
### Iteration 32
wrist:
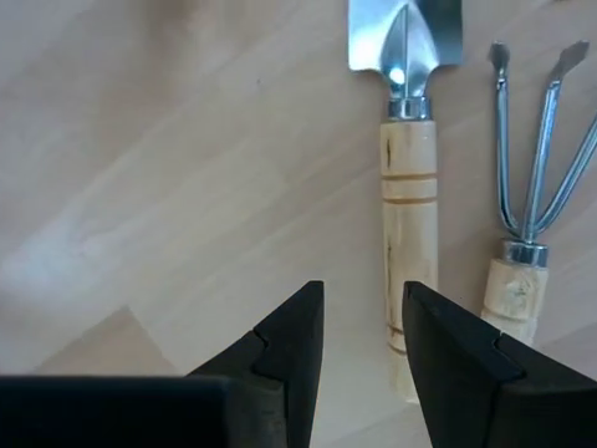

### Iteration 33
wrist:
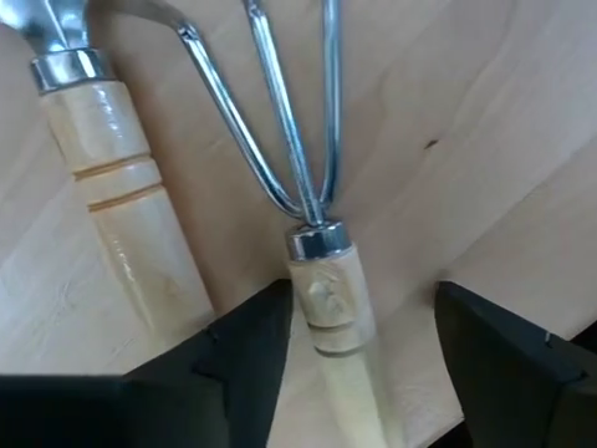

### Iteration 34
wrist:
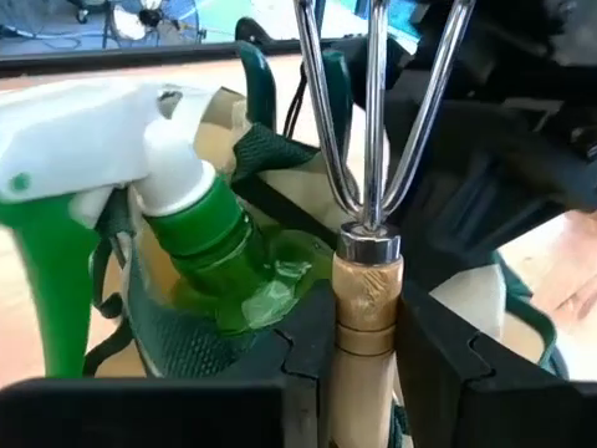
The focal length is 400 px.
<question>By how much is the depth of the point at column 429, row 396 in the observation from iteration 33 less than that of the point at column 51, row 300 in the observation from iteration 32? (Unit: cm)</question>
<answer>6.4 centimeters</answer>
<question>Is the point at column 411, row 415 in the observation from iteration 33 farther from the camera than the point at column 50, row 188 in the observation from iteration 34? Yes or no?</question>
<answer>yes</answer>
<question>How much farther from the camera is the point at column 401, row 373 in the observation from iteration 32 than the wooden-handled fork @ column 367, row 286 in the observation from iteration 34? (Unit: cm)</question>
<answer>4.7 centimeters</answer>
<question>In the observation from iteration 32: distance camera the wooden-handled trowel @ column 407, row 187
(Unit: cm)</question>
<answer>12.1 centimeters</answer>
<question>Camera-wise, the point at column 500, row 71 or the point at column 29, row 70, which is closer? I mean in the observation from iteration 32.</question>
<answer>the point at column 500, row 71</answer>
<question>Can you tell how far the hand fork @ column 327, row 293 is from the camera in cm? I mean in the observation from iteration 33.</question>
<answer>9.3 centimeters</answer>
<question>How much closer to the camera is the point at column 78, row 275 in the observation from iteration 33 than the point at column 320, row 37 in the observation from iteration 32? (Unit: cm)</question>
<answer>2.3 centimeters</answer>
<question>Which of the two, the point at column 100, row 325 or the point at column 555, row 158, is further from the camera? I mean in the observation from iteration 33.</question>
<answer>the point at column 100, row 325</answer>
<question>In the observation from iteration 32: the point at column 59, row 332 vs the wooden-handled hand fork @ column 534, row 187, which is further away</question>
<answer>the point at column 59, row 332</answer>
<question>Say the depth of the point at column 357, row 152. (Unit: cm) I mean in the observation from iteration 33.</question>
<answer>9.3 centimeters</answer>
